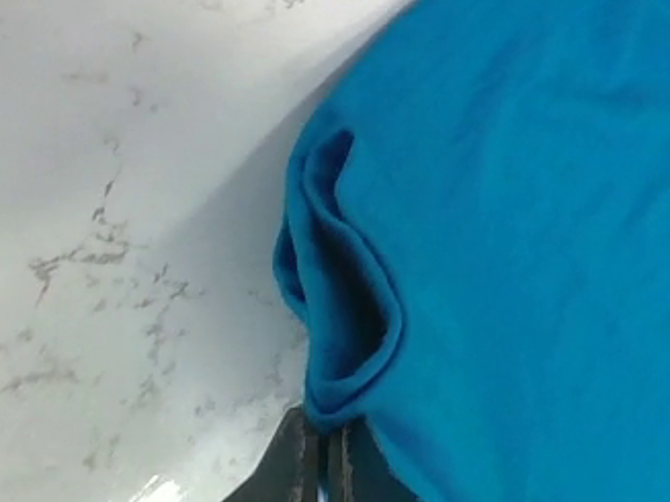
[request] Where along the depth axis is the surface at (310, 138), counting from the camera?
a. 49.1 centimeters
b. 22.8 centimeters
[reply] b. 22.8 centimeters
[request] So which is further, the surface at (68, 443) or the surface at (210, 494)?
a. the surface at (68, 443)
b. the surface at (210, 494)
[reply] b. the surface at (210, 494)
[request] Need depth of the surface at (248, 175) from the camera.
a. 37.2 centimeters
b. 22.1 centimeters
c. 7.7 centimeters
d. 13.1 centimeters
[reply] b. 22.1 centimeters
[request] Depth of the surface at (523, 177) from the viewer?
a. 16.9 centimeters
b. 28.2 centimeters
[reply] b. 28.2 centimeters
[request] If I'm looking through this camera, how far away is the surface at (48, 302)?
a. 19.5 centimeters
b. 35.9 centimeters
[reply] a. 19.5 centimeters
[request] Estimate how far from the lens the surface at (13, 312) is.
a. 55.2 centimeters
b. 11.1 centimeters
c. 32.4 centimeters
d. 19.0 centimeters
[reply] d. 19.0 centimeters
